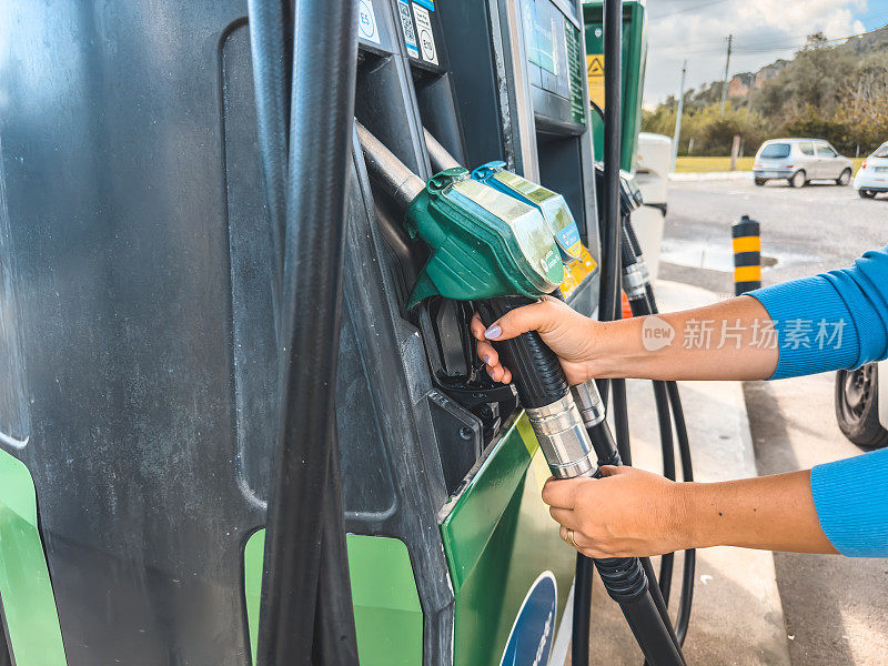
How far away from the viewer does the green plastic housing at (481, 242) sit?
Approximately 79.9 centimetres.
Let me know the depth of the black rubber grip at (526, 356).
About 89.5 centimetres from the camera.
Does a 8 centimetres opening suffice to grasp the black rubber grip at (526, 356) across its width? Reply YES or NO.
YES
